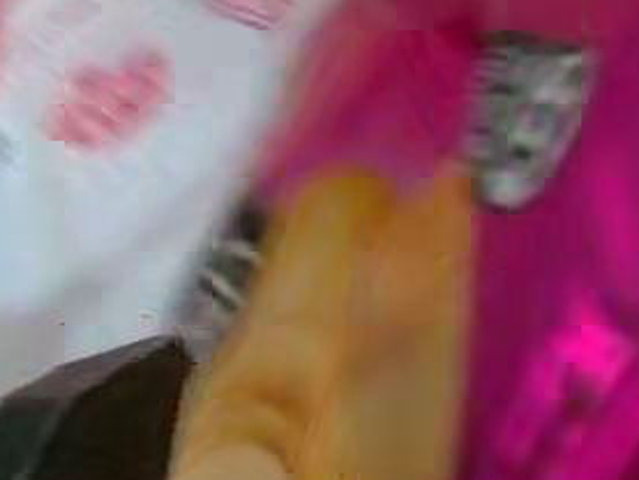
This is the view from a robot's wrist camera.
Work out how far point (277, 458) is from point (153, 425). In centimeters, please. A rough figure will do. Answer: Roughly 2 cm
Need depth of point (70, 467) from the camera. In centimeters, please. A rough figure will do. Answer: Roughly 7 cm
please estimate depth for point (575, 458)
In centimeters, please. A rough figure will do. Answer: Roughly 9 cm
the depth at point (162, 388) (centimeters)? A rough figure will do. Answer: Roughly 9 cm
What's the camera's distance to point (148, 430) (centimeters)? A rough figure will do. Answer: Roughly 9 cm
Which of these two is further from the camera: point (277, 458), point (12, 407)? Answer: Point (277, 458)
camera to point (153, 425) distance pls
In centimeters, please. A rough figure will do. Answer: Roughly 9 cm
